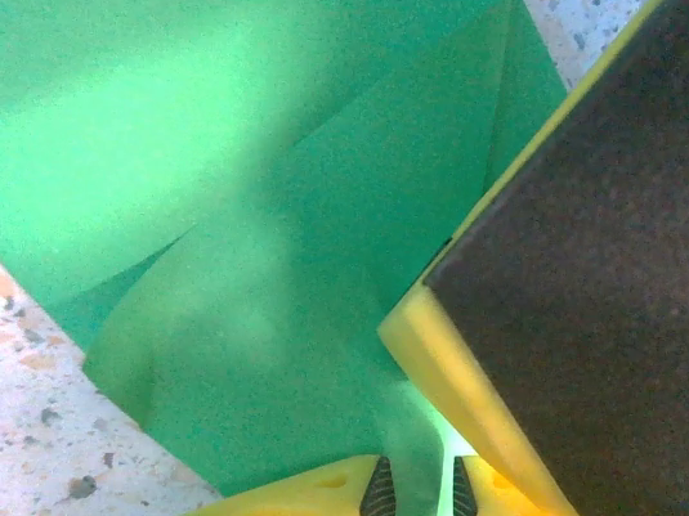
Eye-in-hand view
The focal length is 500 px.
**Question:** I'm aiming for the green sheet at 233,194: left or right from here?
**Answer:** Left.

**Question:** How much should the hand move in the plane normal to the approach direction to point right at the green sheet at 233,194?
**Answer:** It's 1.1 in left and 2.0 in up.

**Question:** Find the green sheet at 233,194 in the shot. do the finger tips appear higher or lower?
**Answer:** The finger tips are lower in the shot.

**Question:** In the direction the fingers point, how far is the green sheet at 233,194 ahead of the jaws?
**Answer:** It's 0.3 in.

